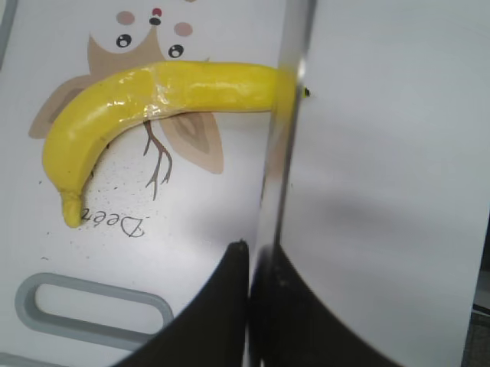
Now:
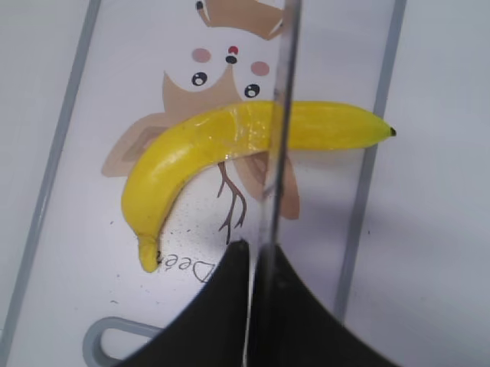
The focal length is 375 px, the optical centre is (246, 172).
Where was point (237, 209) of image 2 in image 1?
[163, 166]
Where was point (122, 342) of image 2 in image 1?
[53, 296]
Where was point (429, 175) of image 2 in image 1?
[346, 131]
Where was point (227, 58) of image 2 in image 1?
[151, 20]
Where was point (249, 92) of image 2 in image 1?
[173, 53]
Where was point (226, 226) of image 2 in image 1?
[152, 182]
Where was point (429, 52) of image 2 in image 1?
[346, 14]
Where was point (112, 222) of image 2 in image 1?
[40, 182]
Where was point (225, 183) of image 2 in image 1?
[151, 142]
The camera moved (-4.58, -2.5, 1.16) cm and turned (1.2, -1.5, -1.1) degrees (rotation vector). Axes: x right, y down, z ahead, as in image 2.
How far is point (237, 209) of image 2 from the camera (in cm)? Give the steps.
In image 1: (163, 166)
Lens distortion: small
With the camera's turn undone = (163, 166) rotated by (-1.2, 1.5, 1.1) degrees = (173, 172)
Shift in x = 173 - 237 = -64 px
Pixels from centre = 173 - 246 = -73 px
Depth = (focal length × move right - pixels from centre × move ahead) / shift = (375 × (-4.58) - (-73) × 1.16) / (-64) = (-1717.5 - (-84.68)) / (-64) = -1632.82 / (-64) = 25.5 cm
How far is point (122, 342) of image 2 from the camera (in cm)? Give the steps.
In image 1: (53, 296)
Lens distortion: small
With the camera's turn undone = (53, 296) rotated by (-1.2, 1.5, 1.1) degrees = (62, 299)
Shift in x = 62 - 122 = -60 px
Pixels from centre = 62 - 246 = -184 px
Depth = (focal length × move right - pixels from centre × move ahead) / shift = (375 × (-4.58) - (-184) × 1.16) / (-60) = (-1717.5 - (-213.44)) / (-60) = -1504.06 / (-60) = 25.1 cm
